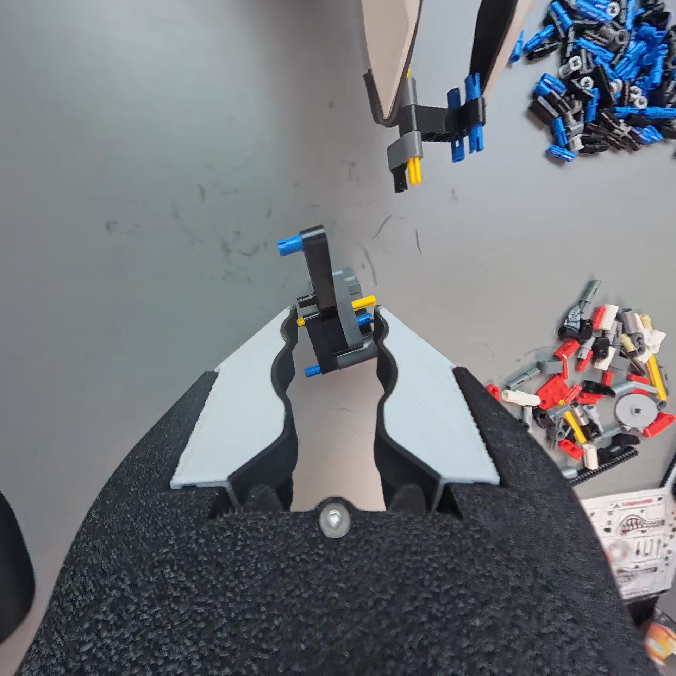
1. Along the viewing direction, how far away is the spot at column 434, row 352?
0.101 m
2. How much distance separates the camera from the spot at column 458, row 176?
0.171 m
3. Please tell me the depth of the spot at column 611, row 431 as seen from the camera.
0.207 m
4. Please identify which of the spot at column 303, row 18 and the spot at column 667, row 260 is nearest the camera.
the spot at column 303, row 18
5. Judging from the image, how far is the spot at column 458, row 176 from the spot at column 250, row 464?
0.189 m
